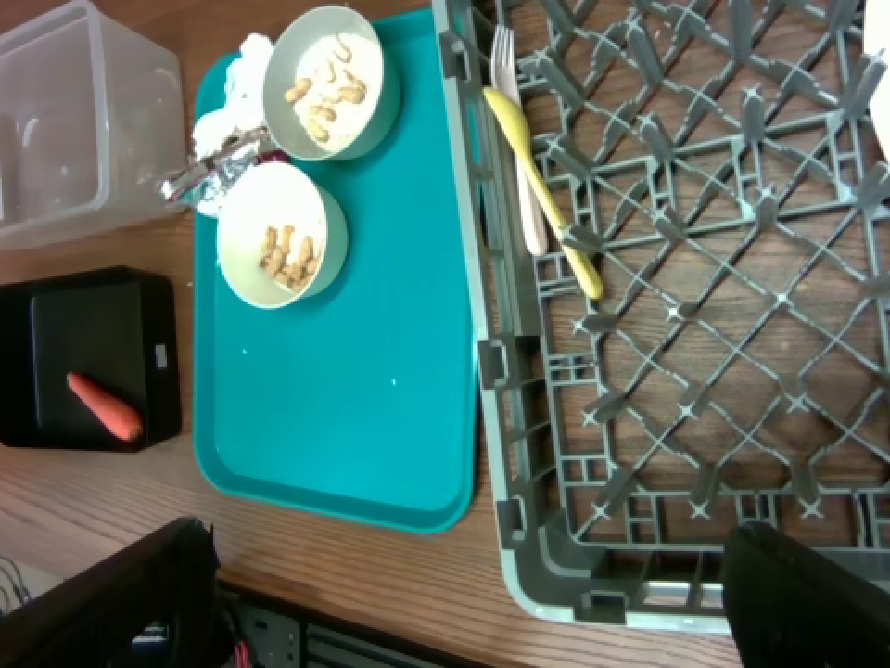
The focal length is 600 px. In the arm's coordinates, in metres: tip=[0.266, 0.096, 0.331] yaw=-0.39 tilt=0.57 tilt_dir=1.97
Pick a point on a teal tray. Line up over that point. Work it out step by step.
Teal tray: pixel (334, 377)
Where the gripper would land: (677, 369)
Gap right in the picture ≈ -0.285 m
Gap up in the picture ≈ -0.022 m
Picture right, in the arm's axes = (cos(yaw), sin(yaw)) = (cos(-0.39), sin(-0.39)) = (0.925, -0.380)
Picture up, in the arm's axes = (-sin(yaw), cos(yaw)) = (0.380, 0.925)
Move = gap right × picture right + gap up × picture up = -0.285 × (0.925, -0.380) + (-0.022) × (0.380, 0.925) = (-0.272, 0.088) m
Goal = tip + move = (0.266, 0.096) + (-0.272, 0.088) = (-0.006, 0.184) m
Length of the move = √((-0.272)² + 0.088²) = 0.286 m
Lined up before the move (within 0.02 m)? 0.286 ≥ 0.02, so no
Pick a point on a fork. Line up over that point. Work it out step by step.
Fork: pixel (503, 65)
Where the gripper would land: (677, 369)
Gap right in the picture ≈ -0.115 m
Gap up in the picture ≈ 0.206 m
Picture right, in the arm's axes = (cos(yaw), sin(yaw)) = (cos(-0.39), sin(-0.39)) = (0.925, -0.380)
Picture up, in the arm's axes = (-sin(yaw), cos(yaw)) = (0.380, 0.925)
Move = gap right × picture right + gap up × picture up = -0.115 × (0.925, -0.380) + 0.206 × (0.380, 0.925) = (-0.028, 0.234) m
Goal = tip + move = (0.266, 0.096) + (-0.028, 0.234) = (0.238, 0.330) m
Length of the move = √((-0.028)² + 0.234²) = 0.236 m
Lined up before the move (within 0.02 m)? 0.236 ≥ 0.02, so no
